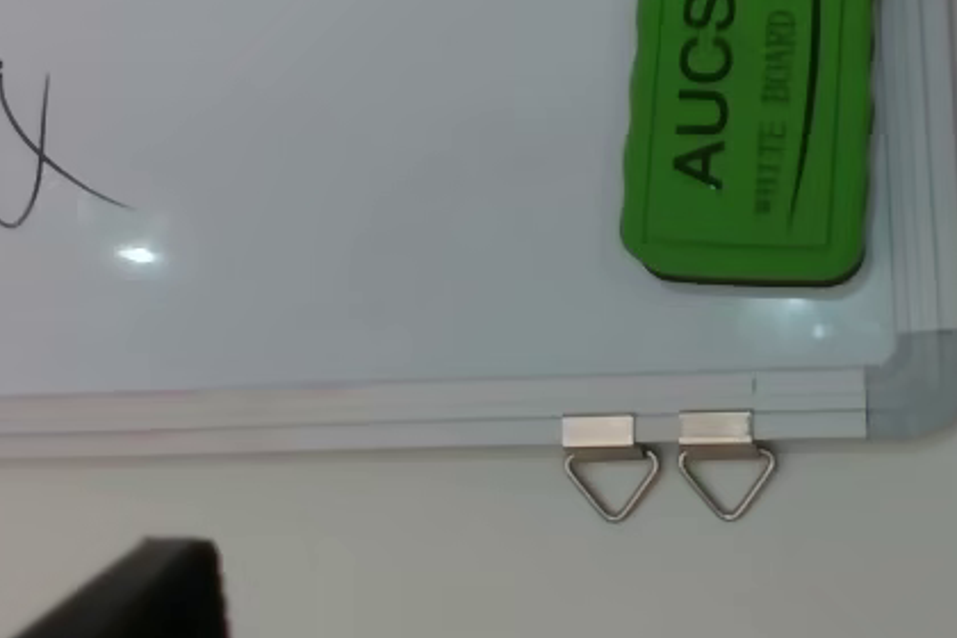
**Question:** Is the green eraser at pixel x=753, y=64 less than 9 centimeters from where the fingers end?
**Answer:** No

